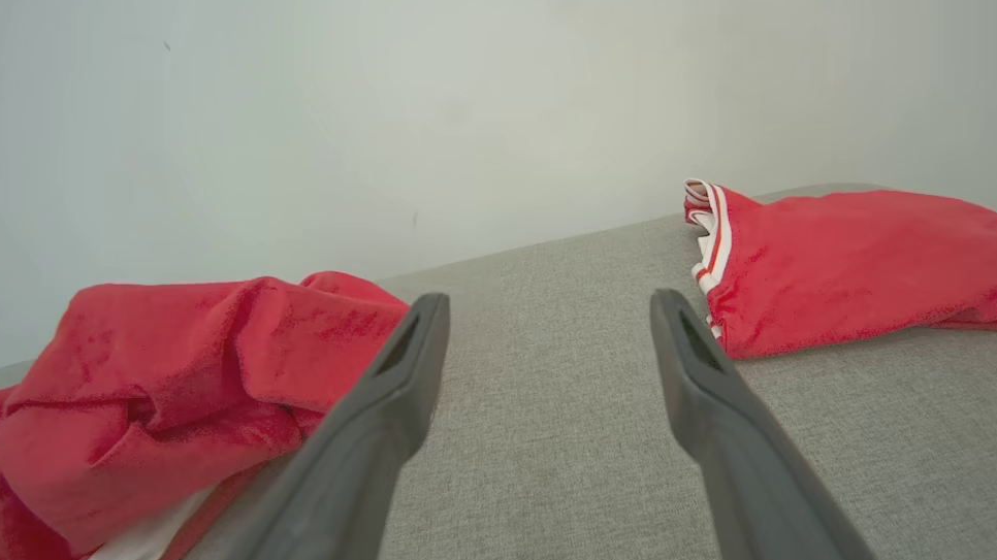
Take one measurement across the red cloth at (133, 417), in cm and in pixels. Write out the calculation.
Actual size ~ 10.7 cm
Opposite edges: (54, 334), (222, 509)
Size in the image = sqrt((222 - 54)**2 + (509 - 334)**2) = 243 px
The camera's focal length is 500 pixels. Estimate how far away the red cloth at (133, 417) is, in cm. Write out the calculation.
Distance from the camera = focal length * actual size / size in the image = 500 * 10.7 / 243 = 22.0 cm
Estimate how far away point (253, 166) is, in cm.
56.9
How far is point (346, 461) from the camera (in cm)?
7.0
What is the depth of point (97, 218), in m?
0.58
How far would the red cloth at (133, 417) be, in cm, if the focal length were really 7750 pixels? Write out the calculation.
Distance from the camera = focal length * actual size / size in the image = 7750 * 10.7 / 243 = 341.3 cm
